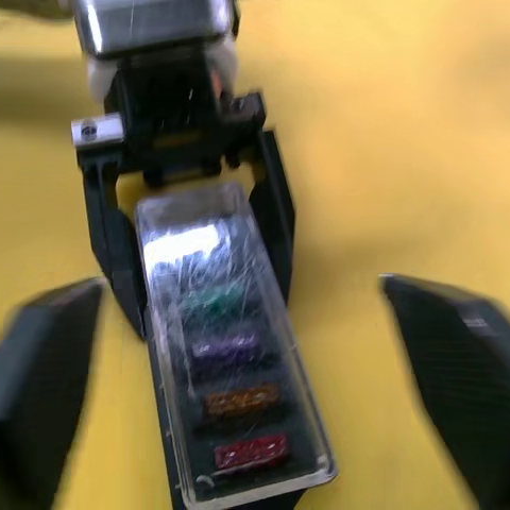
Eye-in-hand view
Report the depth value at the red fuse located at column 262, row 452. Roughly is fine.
Roughly 11 centimeters.

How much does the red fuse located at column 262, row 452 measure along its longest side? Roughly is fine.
Roughly 2 centimeters.

